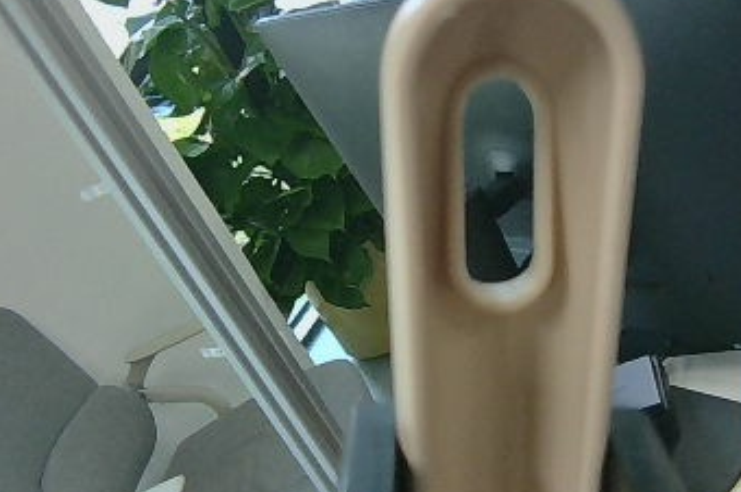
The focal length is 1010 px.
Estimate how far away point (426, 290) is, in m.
0.138
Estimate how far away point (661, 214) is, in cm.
71.1
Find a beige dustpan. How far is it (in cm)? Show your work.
Pixel: (506, 360)
Opposite edges: (395, 360), (613, 360)
Size in the image = 613 - 395 = 218 px
True size ≈ 3.0 cm
Distance from the camera = focal length × true size / size in the image = 1010 × 3.0 / 218 = 13.9 cm
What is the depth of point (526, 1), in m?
0.123
